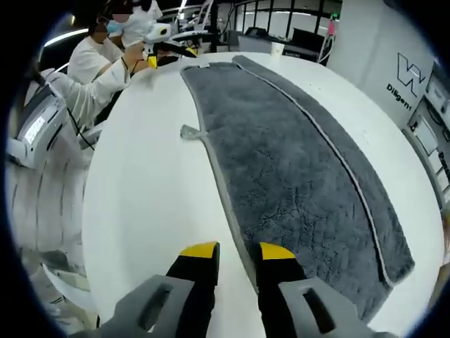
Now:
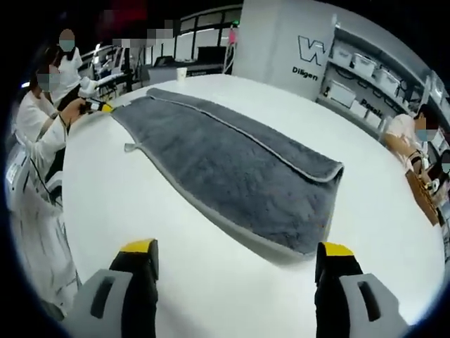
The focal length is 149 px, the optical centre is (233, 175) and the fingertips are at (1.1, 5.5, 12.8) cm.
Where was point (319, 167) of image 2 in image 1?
[397, 262]
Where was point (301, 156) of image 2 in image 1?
[391, 237]
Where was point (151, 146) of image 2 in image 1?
[221, 145]
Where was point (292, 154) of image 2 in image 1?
[385, 231]
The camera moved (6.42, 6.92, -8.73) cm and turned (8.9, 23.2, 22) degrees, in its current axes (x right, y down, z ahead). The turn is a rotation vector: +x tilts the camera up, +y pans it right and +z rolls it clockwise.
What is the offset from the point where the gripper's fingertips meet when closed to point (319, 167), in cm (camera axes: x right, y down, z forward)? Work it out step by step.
Same point in image 1: (397, 262)
Lens distortion: too large to triangulate
Estimated depth ≈ 25.0 cm
Right of the camera ≈ 16.3 cm
Down from the camera ≈ -1.5 cm
From the fingertips = (right, down, depth) - fingertips = (16.3, -1.5, 25.0) - (1.1, 5.5, 12.8) = (15.2, -7.0, 12.2) cm
Between the fingers? no
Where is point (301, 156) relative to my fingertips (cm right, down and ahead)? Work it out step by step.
Same point in image 1: (391, 237)
Lens distortion: large, but it mostly cancels out here
Without the rotation = (391, 237) rotated by (-8.9, -23.2, -22) degrees = (313, 203)
Parallax in y = 203 - 156 = 47 px
Pixels from centre = 203 - 175 = 28 px
Depth = (focal length × move down - pixels from centre × move ahead) / parallax = (149 × 6.92 - 28 × (-8.73)) / 47 = (1031.08 - (-244.44)) / 47 = 1275.52 / 47 = 27.1 cm
Right of the camera ≈ 13.4 cm
Down from the camera ≈ -3.6 cm
From the fingertips = (right, down, depth) - fingertips = (13.4, -3.6, 27.1) - (1.1, 5.5, 12.8) = (12.3, -9.1, 14.3) cm
Between the fingers? no
